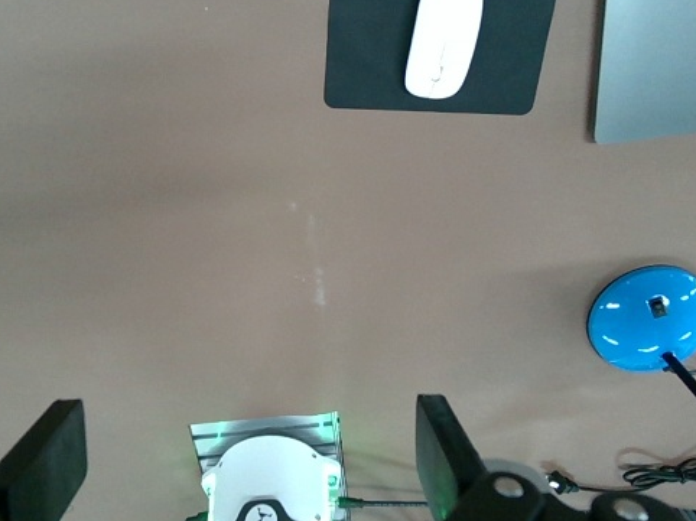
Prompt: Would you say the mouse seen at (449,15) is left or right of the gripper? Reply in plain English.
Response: My answer: right.

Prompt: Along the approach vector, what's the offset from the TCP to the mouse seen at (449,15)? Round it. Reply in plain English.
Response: Approximately 14 inches.

